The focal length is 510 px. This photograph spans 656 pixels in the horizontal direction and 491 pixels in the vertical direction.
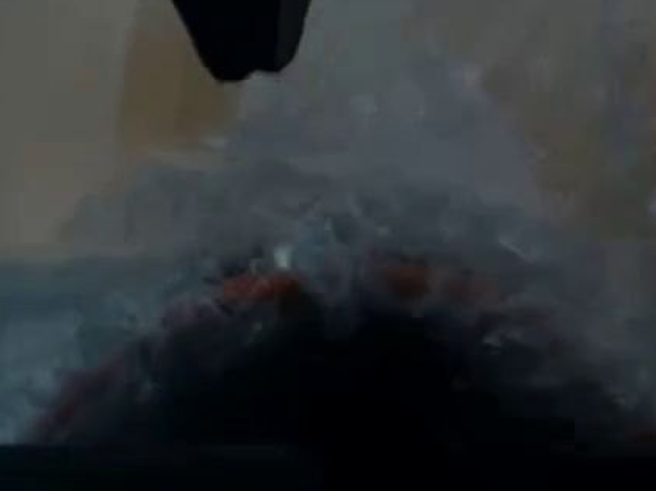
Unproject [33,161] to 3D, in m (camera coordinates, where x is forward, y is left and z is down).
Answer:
(0.142, 0.085, -0.024)

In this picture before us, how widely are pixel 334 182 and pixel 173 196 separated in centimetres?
4.7

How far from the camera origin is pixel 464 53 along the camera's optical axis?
0.149 metres

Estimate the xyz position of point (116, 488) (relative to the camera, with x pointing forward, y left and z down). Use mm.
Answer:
(33, 14, 16)

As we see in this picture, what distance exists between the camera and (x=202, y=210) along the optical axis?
145mm

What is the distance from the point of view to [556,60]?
6.02 inches

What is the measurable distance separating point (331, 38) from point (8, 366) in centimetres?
13.2

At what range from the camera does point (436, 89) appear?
5.84 inches

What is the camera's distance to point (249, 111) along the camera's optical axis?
0.146 metres

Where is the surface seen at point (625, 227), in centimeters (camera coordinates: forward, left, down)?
(14.9, -8.5, -0.5)

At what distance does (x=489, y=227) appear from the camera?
0.482 ft

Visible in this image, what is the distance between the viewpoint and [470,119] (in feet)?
0.489

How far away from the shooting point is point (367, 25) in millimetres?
148

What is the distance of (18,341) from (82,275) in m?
0.026

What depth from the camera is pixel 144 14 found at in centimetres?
14.5

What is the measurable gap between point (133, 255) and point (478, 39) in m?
0.118

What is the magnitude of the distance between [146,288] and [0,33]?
0.085 meters

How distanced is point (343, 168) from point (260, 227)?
0.097 ft
